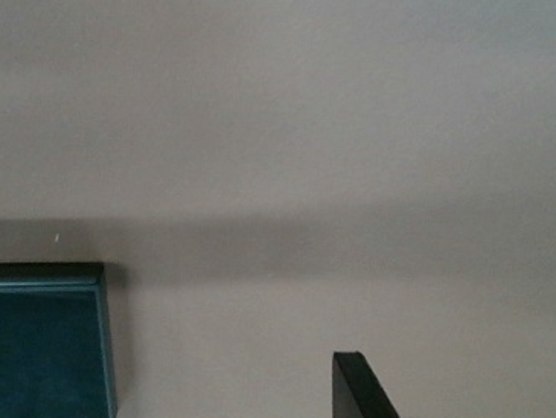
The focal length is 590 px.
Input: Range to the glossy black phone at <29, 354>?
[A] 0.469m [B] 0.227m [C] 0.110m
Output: [B] 0.227m
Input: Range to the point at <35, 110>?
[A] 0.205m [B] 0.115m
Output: [A] 0.205m
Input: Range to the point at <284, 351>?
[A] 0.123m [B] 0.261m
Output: [B] 0.261m
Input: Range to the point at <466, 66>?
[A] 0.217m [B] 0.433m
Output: [A] 0.217m
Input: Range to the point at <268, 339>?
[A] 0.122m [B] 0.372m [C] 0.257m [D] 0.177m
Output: [C] 0.257m
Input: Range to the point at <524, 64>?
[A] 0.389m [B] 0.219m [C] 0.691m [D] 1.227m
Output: [B] 0.219m
